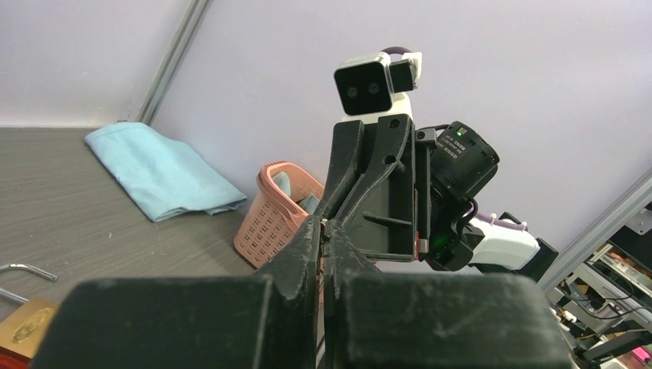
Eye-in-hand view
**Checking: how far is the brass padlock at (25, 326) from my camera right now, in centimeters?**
Measured from the camera, the brass padlock at (25, 326) is 36.4 cm away.

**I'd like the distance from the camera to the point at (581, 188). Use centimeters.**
The depth of the point at (581, 188) is 65.3 cm.

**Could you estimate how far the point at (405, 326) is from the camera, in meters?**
Seen from the camera, the point at (405, 326) lies at a depth of 0.031 m.

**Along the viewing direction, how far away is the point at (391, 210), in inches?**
The point at (391, 210) sits 8.6 in from the camera.

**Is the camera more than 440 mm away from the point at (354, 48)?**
yes

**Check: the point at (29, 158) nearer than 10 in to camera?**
no

